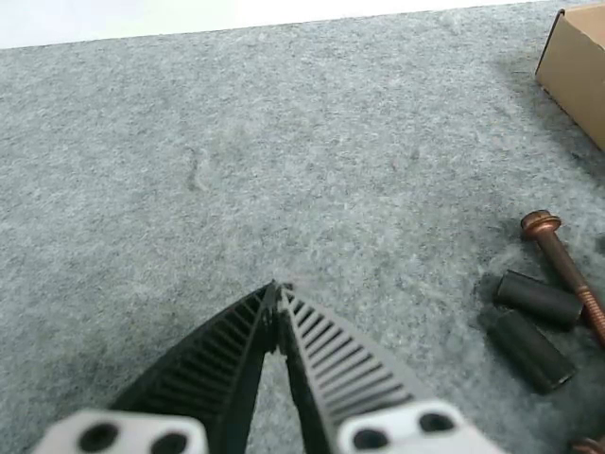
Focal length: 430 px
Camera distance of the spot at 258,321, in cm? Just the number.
11

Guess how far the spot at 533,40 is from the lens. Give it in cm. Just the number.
35

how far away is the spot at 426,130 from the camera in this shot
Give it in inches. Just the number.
12

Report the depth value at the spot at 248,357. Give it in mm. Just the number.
101

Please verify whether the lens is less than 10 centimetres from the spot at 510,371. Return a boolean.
False

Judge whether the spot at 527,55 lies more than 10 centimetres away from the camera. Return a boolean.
True

